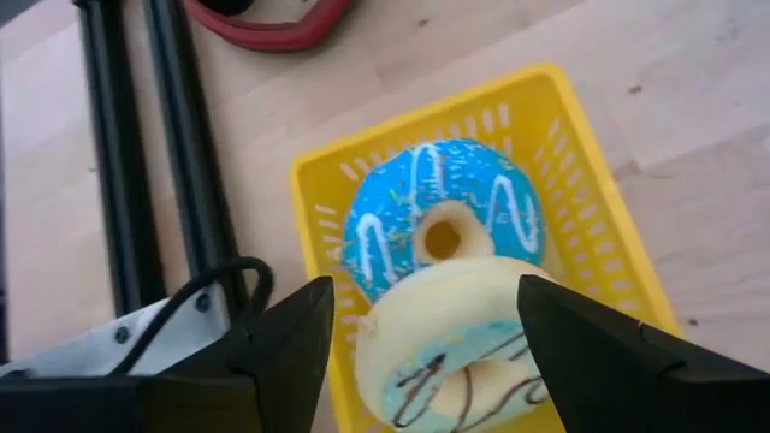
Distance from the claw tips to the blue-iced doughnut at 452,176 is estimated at 0.059 m.
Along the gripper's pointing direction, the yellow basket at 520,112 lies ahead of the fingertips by 0.071 m.
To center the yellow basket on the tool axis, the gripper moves 0.045 m right and 0.043 m up.
